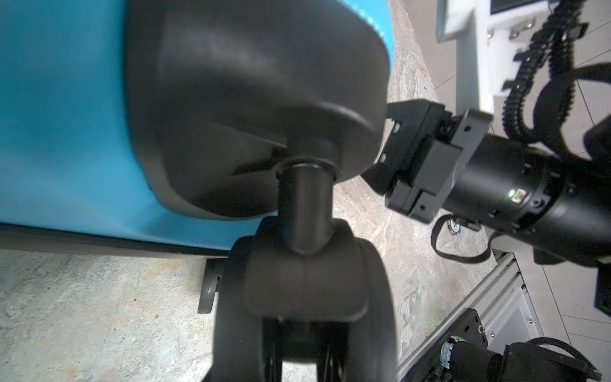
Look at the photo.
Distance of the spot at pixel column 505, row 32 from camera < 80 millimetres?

no

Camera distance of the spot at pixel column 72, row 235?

Depth: 76 millimetres.

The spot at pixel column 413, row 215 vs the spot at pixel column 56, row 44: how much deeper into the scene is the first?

My estimate is 100 millimetres.

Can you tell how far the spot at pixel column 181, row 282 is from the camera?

Around 222 millimetres.

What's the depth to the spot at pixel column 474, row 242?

Close to 460 millimetres.

